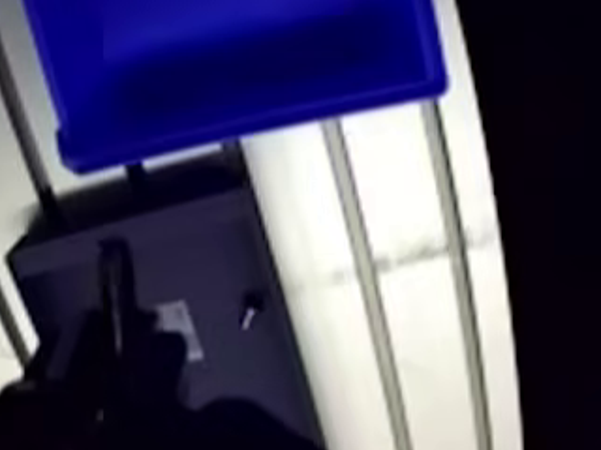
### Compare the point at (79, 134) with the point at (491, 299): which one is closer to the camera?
the point at (79, 134)

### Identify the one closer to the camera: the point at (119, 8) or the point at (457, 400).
the point at (119, 8)

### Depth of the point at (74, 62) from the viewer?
about 31.3 centimetres

